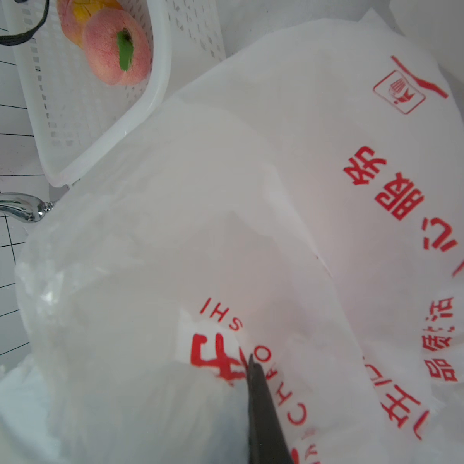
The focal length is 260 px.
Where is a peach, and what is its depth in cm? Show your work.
Position in the image: (111, 23)
Edge pixels: (87, 59), (145, 36)
Size in pixels = √((145 - 87)² + (59 - 36)²) = 62 px
Physical size ≈ 6.6 cm
Depth = focal length · physical size / size in pixels = 260 · 6.6 / 62 = 27.7 cm
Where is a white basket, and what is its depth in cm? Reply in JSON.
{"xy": [83, 113], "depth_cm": 33.7}
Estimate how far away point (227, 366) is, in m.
0.088
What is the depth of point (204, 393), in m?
0.080
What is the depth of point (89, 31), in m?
0.269
